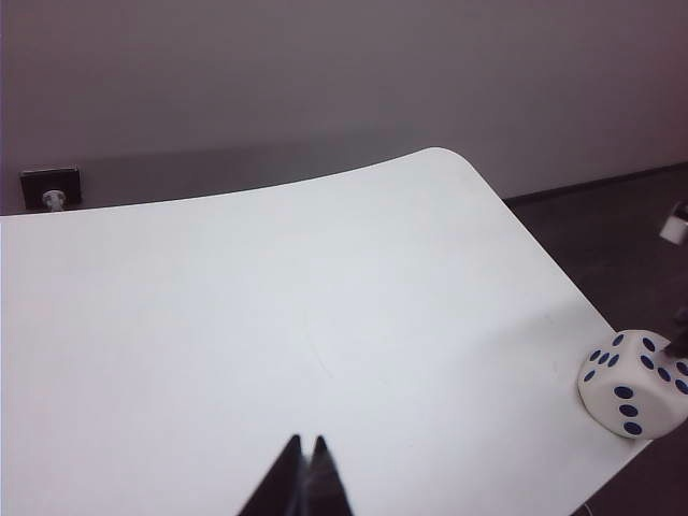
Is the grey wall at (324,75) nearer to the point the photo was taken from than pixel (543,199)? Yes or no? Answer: yes
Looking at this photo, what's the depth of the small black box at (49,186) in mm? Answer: 857
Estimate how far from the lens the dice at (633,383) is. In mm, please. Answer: 468
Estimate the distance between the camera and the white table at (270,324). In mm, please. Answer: 461
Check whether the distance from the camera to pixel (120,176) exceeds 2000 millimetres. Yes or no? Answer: no
